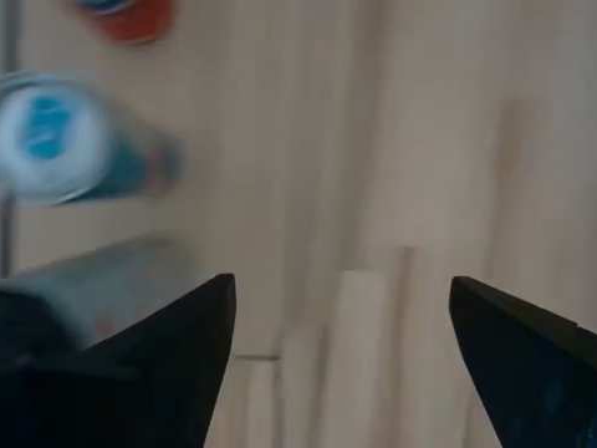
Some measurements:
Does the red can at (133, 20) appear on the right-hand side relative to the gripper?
no
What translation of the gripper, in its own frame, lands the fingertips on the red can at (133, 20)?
left by 12.3 centimeters, then up by 9.1 centimeters, then forward by 17.5 centimeters
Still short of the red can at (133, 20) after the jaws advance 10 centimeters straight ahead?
yes
